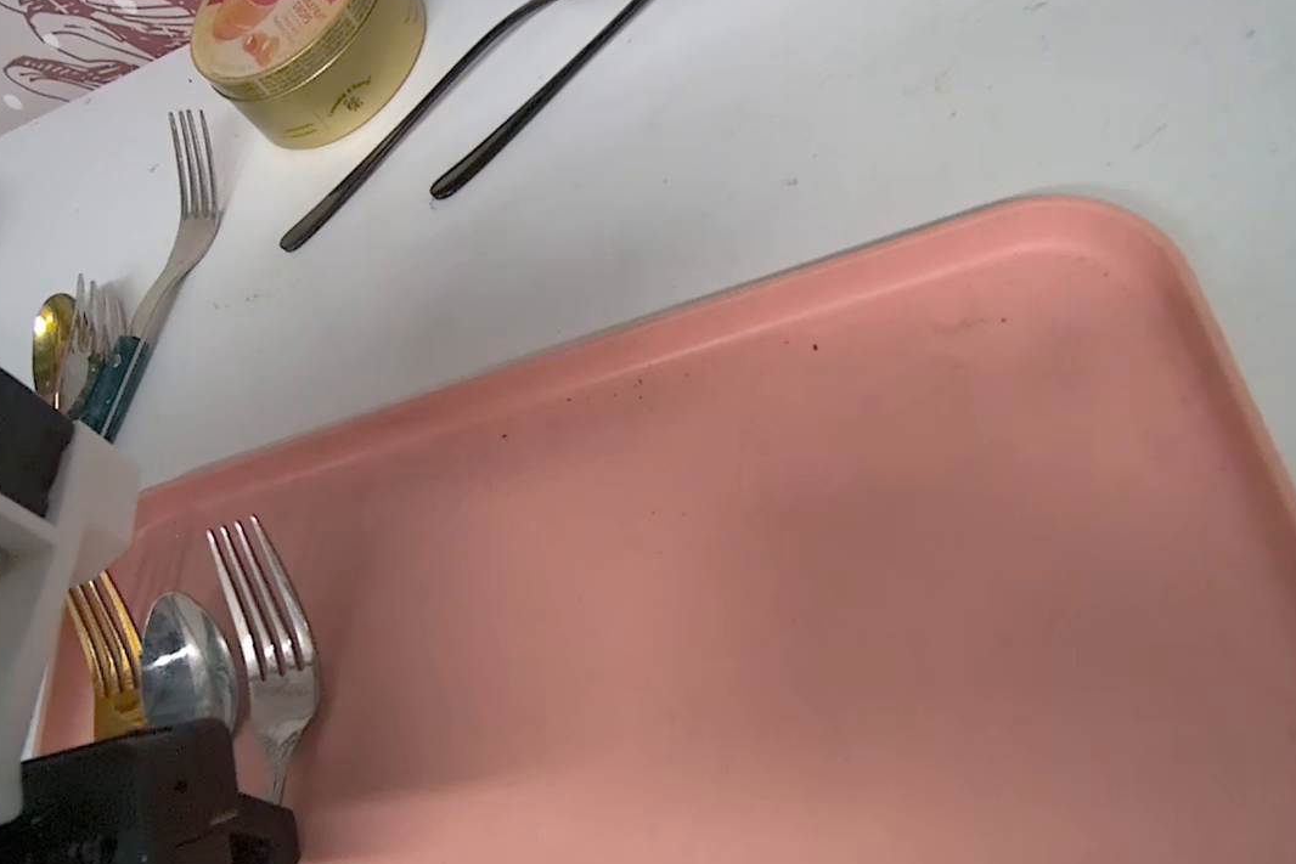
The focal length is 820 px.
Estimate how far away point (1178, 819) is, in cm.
17.7
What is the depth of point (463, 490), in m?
0.275
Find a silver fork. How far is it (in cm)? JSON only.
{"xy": [263, 600], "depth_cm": 28.0}
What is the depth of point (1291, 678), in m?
0.179
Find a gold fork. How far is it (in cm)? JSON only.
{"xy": [101, 616], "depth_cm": 29.5}
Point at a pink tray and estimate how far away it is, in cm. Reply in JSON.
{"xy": [822, 600], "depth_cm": 22.1}
